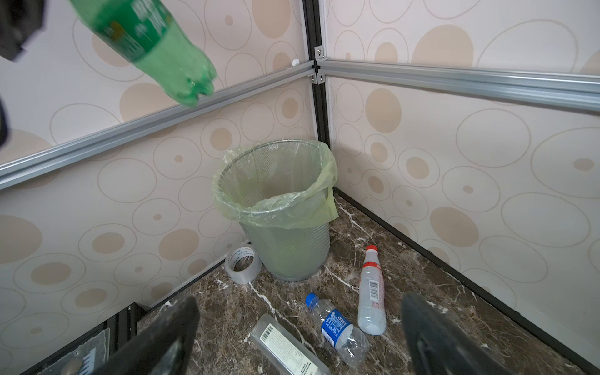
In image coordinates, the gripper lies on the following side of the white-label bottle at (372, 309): left.
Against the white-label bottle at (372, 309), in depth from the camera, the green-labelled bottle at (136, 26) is closer.
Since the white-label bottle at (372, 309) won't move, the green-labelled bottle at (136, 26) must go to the right in the image to meet it.
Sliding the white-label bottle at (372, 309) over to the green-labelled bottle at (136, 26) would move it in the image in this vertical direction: up.
